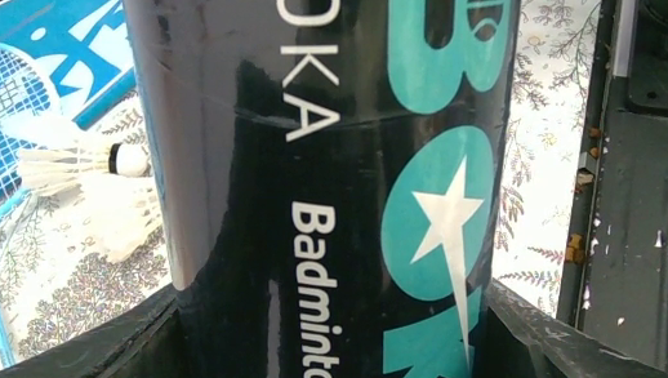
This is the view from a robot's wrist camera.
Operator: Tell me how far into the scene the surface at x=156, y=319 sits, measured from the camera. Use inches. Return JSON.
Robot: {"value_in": 4.1}
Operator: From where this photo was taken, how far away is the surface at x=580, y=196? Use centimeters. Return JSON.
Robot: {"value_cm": 36.0}
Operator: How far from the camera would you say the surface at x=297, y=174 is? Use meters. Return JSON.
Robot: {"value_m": 0.074}
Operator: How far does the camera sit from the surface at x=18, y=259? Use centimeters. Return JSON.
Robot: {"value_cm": 41.9}
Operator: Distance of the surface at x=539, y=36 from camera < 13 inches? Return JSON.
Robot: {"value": false}
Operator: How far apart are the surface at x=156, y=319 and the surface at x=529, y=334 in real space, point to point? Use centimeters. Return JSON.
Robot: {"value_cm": 6.9}
